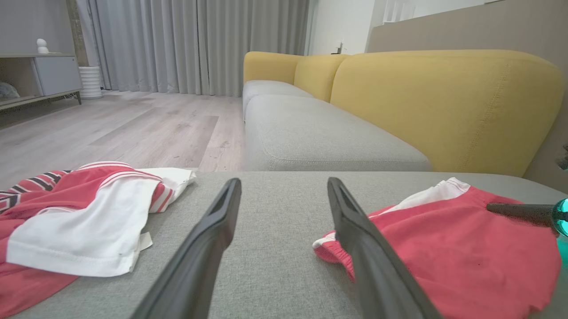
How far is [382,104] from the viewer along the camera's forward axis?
1.007 m

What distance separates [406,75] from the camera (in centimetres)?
86.7

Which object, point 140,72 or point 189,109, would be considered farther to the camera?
point 140,72

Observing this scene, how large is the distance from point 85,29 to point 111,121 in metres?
2.026

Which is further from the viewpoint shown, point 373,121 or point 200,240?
point 373,121

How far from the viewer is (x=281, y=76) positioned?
2.685 meters

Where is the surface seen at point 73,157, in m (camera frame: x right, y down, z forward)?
(-1.188, -0.063, 1.175)

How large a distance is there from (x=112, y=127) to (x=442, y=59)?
2.149 meters

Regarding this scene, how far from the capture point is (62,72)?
6.381 feet

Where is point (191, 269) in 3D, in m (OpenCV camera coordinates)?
(-0.026, 0.028, 0.061)

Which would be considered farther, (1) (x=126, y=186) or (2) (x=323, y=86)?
(2) (x=323, y=86)

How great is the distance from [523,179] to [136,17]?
4.147m

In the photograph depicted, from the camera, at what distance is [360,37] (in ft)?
5.872

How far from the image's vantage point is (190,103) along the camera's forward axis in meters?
2.788

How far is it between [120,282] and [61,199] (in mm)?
127

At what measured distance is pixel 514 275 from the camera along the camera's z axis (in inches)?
7.89

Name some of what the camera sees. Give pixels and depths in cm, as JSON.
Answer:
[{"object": "shorts", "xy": [466, 248], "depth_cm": 23.1}, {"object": "yellow backrest", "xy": [444, 102], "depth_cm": 69.4}]

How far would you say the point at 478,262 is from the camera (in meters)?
0.212
